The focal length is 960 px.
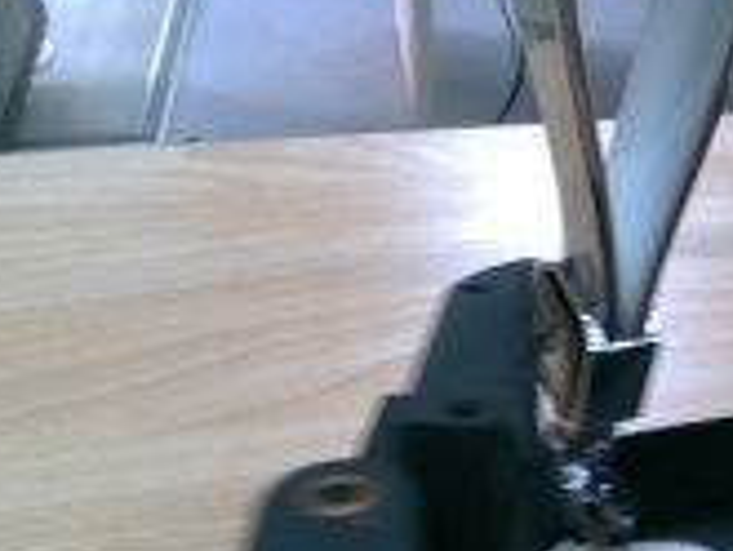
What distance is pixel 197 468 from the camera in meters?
0.240

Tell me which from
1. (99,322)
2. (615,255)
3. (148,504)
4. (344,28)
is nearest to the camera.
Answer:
(615,255)

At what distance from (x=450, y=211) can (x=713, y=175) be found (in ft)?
0.314

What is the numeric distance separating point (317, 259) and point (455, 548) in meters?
0.230

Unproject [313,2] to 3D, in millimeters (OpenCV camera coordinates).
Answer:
(-97, -568, 2108)

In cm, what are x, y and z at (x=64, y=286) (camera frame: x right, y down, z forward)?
(-8.3, 0.4, 30.0)

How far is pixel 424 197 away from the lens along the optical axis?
329 mm

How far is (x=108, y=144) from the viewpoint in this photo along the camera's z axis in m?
1.652

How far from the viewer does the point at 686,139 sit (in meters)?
0.087

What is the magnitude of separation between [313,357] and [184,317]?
0.134 feet

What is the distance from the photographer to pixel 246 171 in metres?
0.347

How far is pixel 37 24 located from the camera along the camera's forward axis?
1.807 meters

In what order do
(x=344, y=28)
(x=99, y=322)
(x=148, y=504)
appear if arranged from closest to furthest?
(x=148, y=504) → (x=99, y=322) → (x=344, y=28)

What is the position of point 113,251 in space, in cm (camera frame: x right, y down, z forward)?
(-7.3, -0.7, 31.3)

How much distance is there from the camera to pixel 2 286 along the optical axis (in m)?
0.302

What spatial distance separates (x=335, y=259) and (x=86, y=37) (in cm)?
178.7

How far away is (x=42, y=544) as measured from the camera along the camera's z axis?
0.226m

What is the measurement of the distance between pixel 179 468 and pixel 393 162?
0.479 feet

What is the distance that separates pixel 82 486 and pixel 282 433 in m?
0.046

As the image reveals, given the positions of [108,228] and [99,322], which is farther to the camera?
[108,228]

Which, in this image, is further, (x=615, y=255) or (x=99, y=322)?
(x=99, y=322)

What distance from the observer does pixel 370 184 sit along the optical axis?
1.099 ft
